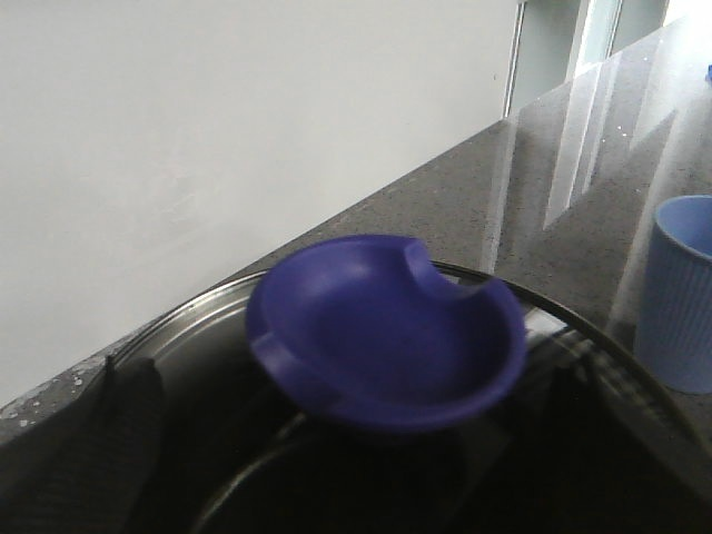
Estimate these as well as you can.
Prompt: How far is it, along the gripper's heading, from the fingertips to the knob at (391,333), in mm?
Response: approx. 18 millimeters

